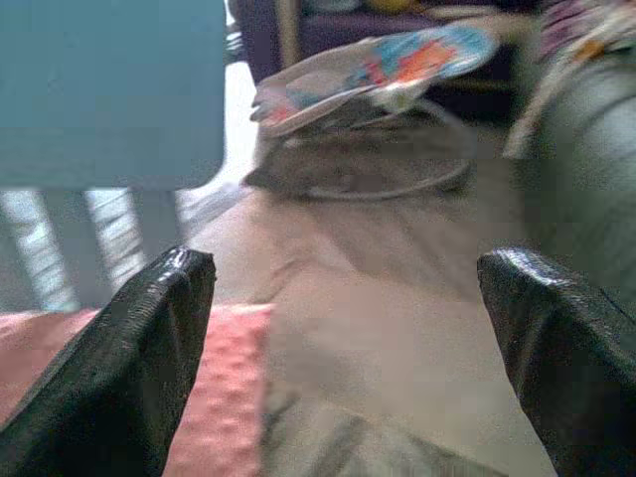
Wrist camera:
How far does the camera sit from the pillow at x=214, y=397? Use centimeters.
about 30.1 centimeters
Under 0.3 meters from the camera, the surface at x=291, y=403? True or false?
false
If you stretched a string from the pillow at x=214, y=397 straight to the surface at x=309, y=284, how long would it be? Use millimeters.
about 538 millimeters
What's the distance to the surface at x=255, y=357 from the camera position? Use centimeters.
about 34.6 centimeters
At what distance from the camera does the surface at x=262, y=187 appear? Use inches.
about 40.5 inches
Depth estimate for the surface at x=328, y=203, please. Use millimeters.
about 1025 millimeters
